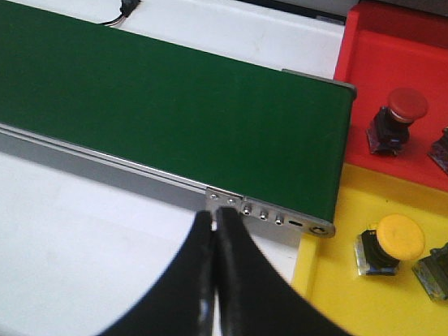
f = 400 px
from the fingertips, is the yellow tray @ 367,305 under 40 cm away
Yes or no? Yes.
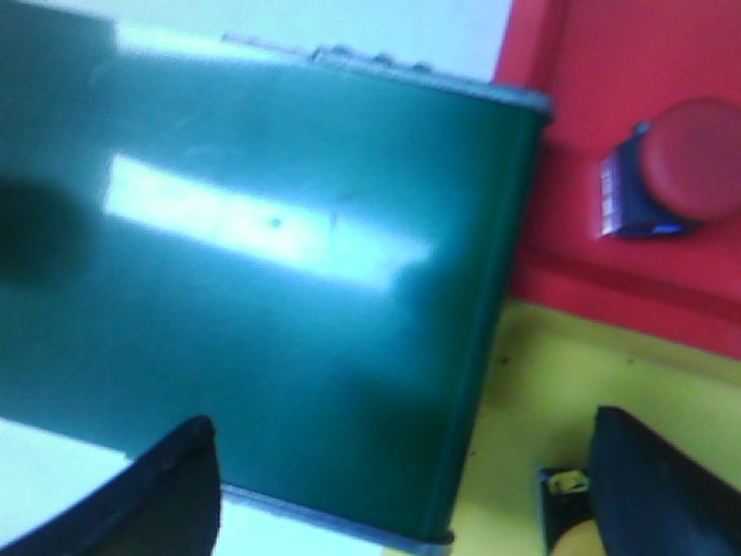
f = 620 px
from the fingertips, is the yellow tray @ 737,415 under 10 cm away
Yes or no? No.
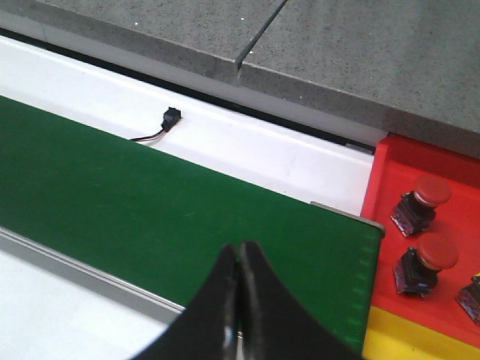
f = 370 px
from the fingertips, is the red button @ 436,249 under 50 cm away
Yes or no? Yes.
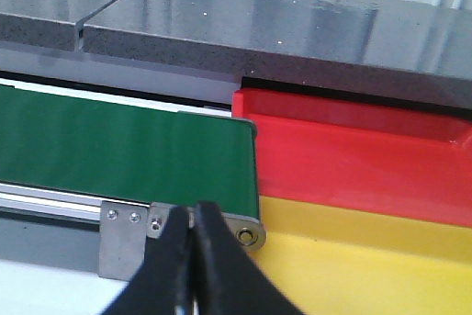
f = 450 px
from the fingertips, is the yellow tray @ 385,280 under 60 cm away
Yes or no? Yes.
